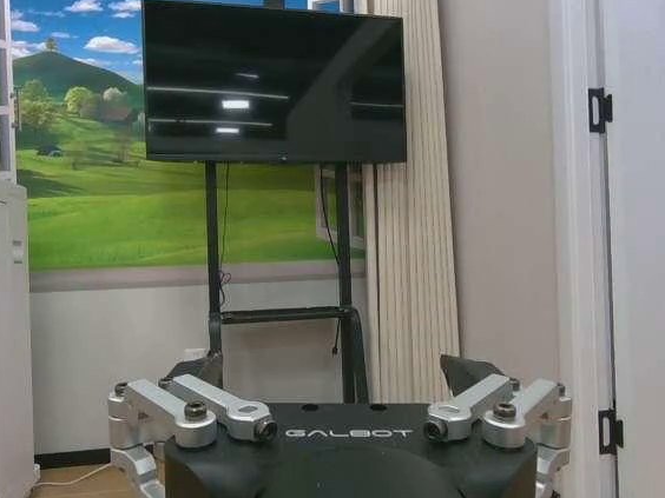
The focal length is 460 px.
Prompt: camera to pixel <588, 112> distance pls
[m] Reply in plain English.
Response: By my estimate, pixel <588, 112> is 1.37 metres from the camera.

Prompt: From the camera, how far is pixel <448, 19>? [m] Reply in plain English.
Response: Looking through the camera, pixel <448, 19> is about 1.95 metres away.

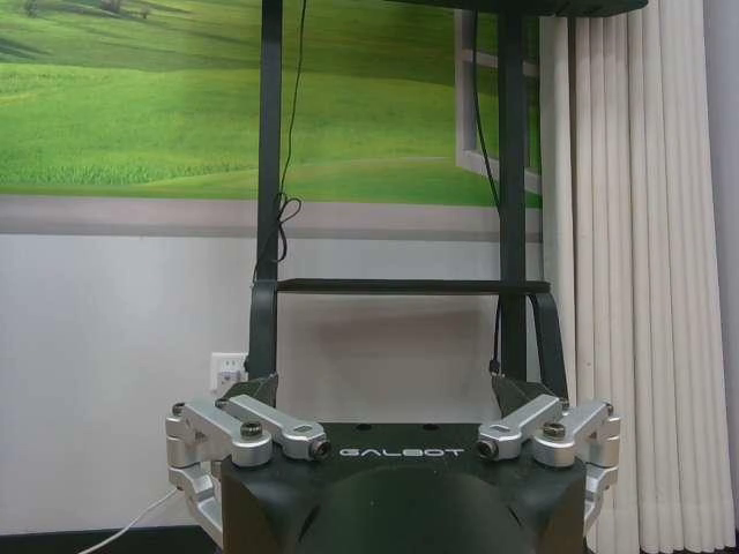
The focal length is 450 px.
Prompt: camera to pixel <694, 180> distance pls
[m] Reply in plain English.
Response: By my estimate, pixel <694, 180> is 0.99 metres from the camera.

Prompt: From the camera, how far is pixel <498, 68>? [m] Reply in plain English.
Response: Looking through the camera, pixel <498, 68> is about 1.01 metres away.

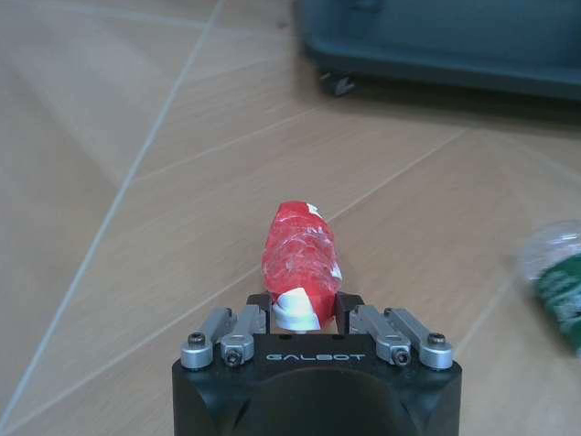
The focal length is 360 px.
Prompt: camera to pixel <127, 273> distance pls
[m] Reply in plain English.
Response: By my estimate, pixel <127, 273> is 0.26 metres from the camera.

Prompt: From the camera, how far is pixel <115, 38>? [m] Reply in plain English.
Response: Looking through the camera, pixel <115, 38> is about 0.53 metres away.

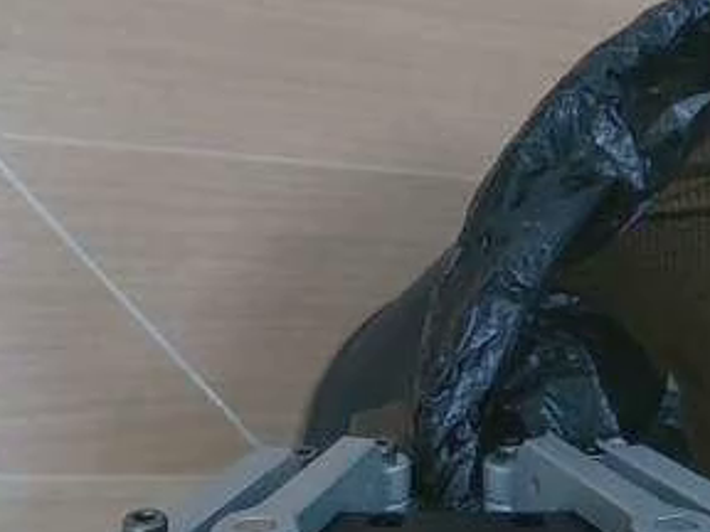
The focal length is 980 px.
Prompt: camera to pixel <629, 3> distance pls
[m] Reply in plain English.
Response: By my estimate, pixel <629, 3> is 0.54 metres from the camera.

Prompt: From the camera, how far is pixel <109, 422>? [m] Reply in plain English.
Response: Looking through the camera, pixel <109, 422> is about 0.42 metres away.

